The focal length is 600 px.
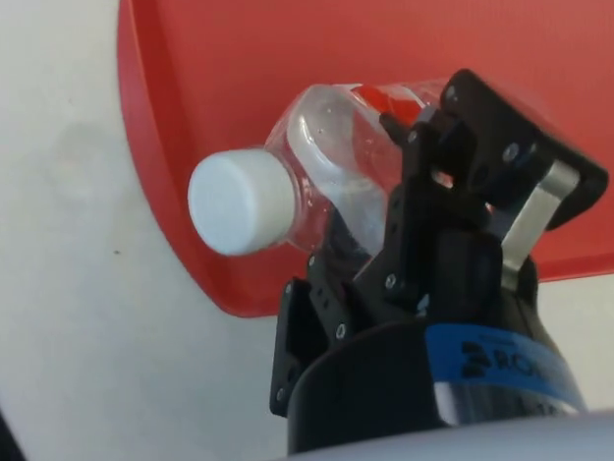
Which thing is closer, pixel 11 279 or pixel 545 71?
pixel 545 71

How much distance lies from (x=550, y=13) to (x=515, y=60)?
0.108 ft

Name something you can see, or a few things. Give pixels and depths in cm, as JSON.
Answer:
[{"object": "cap", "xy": [241, 201], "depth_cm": 23.6}]

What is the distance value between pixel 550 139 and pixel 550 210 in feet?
0.080

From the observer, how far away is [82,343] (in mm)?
495

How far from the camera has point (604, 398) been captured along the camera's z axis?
46.4 centimetres

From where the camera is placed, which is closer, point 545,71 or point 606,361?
point 545,71

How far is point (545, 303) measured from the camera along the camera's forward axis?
17.30 inches

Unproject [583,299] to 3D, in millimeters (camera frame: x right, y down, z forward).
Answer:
(200, 50, 435)

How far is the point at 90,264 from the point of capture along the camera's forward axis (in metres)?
0.467

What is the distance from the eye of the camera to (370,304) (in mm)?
192

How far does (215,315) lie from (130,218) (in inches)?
3.92

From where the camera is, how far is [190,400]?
1.661 ft

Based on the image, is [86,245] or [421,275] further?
[86,245]

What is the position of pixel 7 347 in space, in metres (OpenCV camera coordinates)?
(-0.251, 0.098, 0.504)

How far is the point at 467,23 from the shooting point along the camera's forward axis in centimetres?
37.7

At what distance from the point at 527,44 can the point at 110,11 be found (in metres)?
0.267

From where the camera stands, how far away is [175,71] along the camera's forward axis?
400mm
